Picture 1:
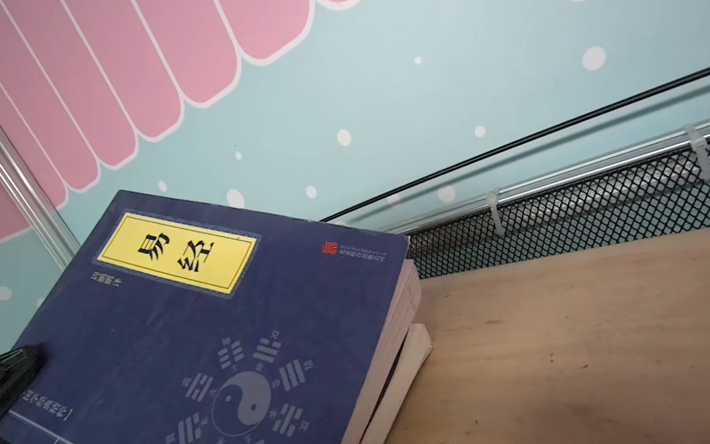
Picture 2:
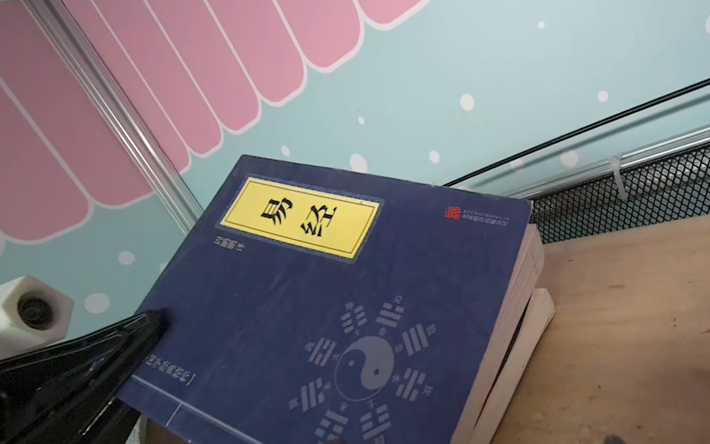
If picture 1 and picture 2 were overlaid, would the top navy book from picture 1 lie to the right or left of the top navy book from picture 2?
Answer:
left
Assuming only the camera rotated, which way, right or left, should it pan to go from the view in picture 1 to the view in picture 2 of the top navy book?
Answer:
left
